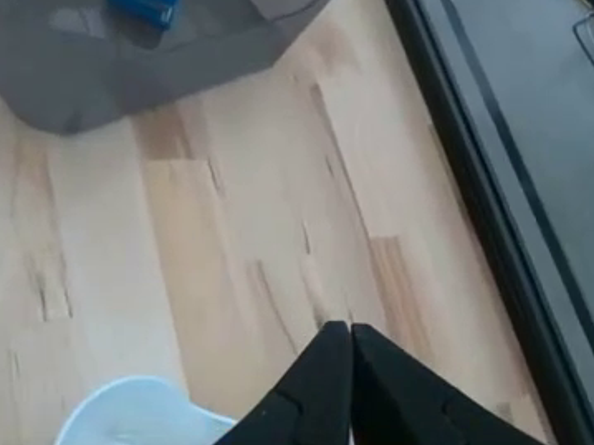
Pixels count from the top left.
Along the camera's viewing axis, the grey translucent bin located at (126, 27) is 31.4 centimetres out.
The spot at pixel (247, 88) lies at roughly 33.7 centimetres from the camera.
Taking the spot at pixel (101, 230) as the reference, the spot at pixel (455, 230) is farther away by 11.5 centimetres.
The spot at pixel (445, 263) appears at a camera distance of 35.4 centimetres.
